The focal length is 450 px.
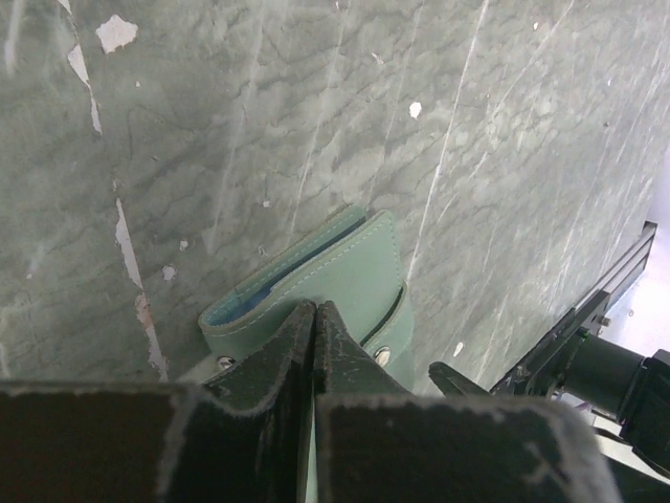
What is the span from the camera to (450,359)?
27.7cm

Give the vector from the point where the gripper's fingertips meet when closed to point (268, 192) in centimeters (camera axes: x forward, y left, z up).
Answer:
(-0.8, 1.5, 3.7)

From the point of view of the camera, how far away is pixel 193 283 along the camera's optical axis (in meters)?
0.132

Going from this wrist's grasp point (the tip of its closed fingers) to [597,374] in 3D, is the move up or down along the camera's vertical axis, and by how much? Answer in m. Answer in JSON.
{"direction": "down", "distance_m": 0.093}

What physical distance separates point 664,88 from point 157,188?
494mm

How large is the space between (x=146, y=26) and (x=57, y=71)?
0.073 ft

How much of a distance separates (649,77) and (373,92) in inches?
13.85

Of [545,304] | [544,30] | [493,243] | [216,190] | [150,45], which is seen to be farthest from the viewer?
[545,304]

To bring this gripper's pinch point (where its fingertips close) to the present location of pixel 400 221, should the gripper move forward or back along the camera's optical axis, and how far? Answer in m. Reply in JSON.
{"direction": "forward", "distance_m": 0.045}

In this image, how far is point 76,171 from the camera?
4.01 inches

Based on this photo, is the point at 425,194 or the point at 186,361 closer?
the point at 186,361

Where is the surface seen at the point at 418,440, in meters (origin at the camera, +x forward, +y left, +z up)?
(0.032, -0.006, -0.013)

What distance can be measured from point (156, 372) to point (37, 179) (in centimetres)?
6.4

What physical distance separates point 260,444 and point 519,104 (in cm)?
23.7

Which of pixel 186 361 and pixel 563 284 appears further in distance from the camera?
pixel 563 284

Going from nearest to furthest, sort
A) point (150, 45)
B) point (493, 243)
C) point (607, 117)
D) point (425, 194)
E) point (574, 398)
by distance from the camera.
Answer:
point (150, 45) < point (425, 194) < point (493, 243) < point (607, 117) < point (574, 398)

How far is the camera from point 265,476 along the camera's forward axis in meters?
0.055

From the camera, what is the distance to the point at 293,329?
0.367 ft

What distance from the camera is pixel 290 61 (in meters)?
0.132

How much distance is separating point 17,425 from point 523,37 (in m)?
0.247

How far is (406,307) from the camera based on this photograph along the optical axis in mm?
191

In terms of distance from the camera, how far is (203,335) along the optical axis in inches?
5.45

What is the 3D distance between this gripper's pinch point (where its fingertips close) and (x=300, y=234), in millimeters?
26

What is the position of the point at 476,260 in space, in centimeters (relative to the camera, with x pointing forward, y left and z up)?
(25.8, -8.1, -0.5)

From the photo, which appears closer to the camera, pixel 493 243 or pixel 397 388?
pixel 397 388

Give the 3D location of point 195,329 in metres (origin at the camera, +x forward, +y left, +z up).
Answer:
(0.138, 0.043, -0.024)

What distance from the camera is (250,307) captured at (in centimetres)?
14.5
